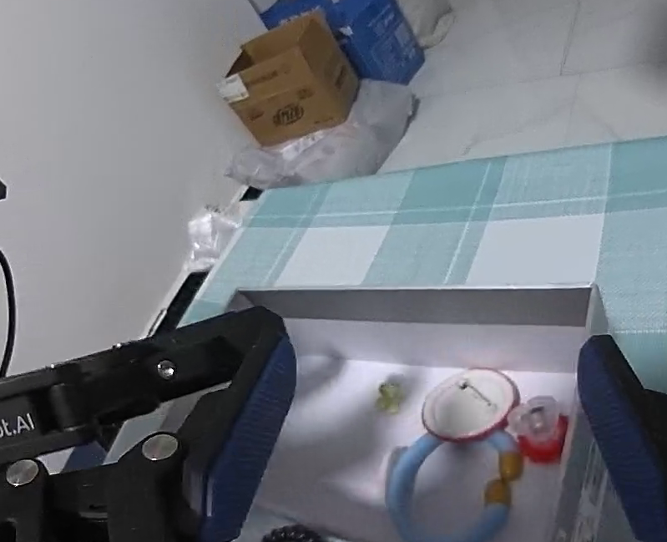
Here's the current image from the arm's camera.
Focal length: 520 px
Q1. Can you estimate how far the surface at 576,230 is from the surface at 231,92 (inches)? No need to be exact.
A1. 42 in.

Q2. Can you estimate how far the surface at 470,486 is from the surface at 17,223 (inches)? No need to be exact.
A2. 40 in.

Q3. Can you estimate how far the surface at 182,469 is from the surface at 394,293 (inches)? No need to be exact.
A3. 5 in.

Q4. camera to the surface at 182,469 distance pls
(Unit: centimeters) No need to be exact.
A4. 8 cm.

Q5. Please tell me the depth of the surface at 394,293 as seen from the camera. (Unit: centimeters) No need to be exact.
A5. 21 cm.

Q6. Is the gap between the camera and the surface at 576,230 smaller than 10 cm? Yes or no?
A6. No.

